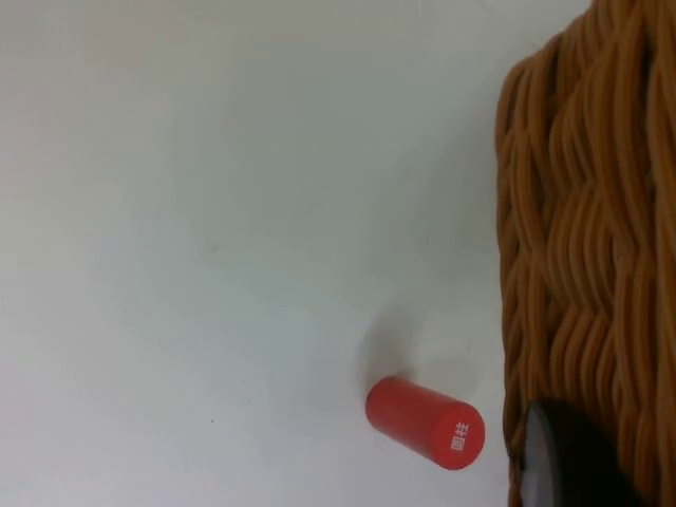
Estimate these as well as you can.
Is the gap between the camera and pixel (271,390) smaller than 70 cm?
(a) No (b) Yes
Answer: (b) Yes
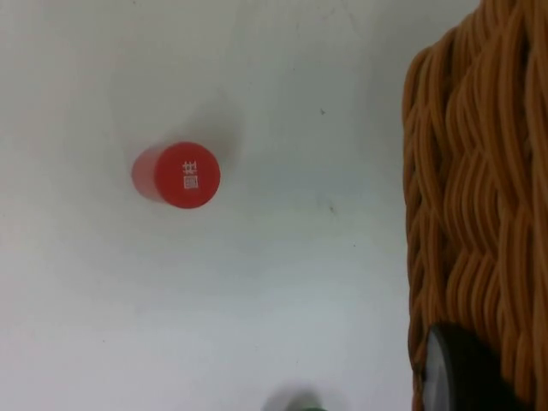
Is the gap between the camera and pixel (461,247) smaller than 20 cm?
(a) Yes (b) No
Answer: (a) Yes
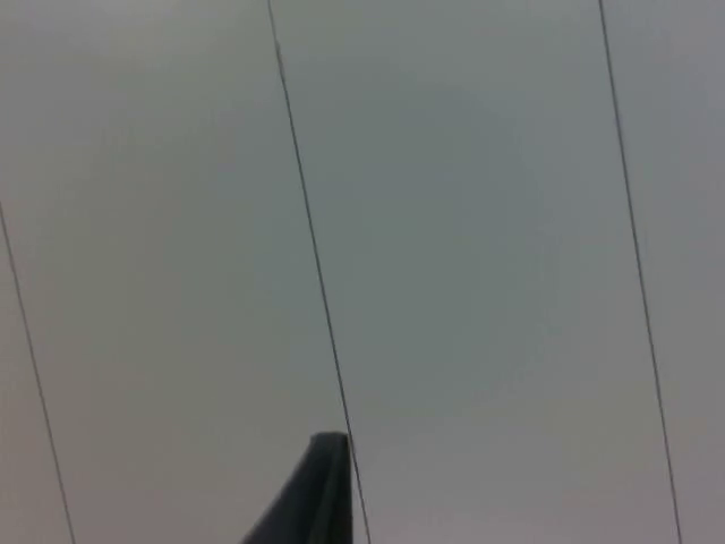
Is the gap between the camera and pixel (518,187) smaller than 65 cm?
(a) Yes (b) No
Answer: (b) No
